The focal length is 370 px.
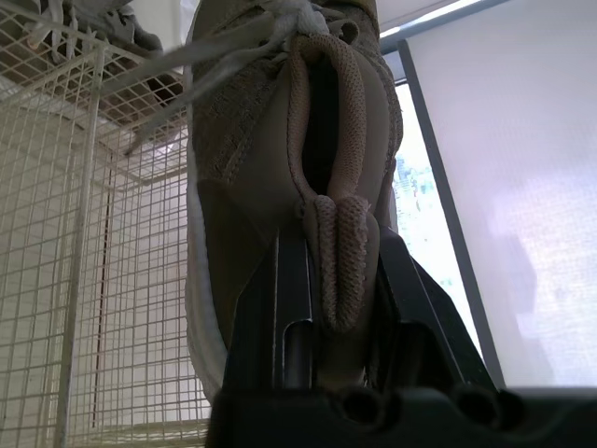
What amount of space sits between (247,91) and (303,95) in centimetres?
2.1

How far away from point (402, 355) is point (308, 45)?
8.0 cm

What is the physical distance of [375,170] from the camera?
0.090m

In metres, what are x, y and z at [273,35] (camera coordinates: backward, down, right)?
(-0.109, -0.054, -0.007)

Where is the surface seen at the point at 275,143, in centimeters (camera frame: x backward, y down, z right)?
(-9.8, -2.0, -0.6)

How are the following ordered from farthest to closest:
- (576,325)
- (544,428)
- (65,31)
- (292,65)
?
(576,325)
(65,31)
(292,65)
(544,428)

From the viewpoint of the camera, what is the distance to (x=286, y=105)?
10.0 centimetres

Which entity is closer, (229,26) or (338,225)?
(338,225)

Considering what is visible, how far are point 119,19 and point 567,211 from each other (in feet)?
3.476

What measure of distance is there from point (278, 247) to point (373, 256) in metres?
0.019

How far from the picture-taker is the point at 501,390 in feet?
0.175

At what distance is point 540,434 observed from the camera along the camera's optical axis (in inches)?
1.82

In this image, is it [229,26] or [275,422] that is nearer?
[275,422]

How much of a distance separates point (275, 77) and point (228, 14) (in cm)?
4.9

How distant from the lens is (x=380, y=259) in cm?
7.3

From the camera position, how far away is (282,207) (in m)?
0.090

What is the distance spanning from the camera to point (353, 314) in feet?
0.220

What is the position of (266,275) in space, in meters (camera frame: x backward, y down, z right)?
(-0.067, 0.010, -0.006)

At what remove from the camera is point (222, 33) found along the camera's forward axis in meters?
0.124

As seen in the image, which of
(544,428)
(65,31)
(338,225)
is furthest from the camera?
(65,31)

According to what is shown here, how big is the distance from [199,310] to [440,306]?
2.56 inches

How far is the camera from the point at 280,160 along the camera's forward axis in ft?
0.312
